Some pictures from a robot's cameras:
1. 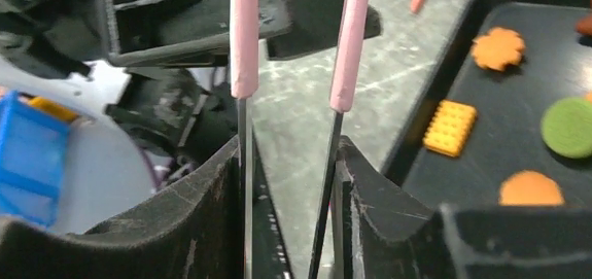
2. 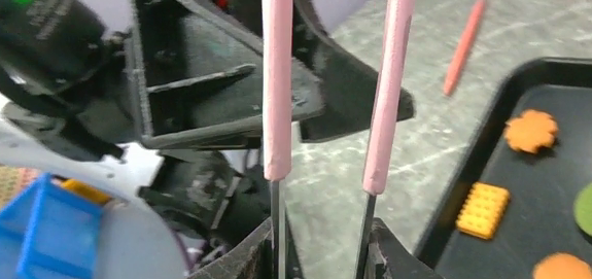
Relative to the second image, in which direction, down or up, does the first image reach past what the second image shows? down
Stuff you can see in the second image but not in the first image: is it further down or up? up
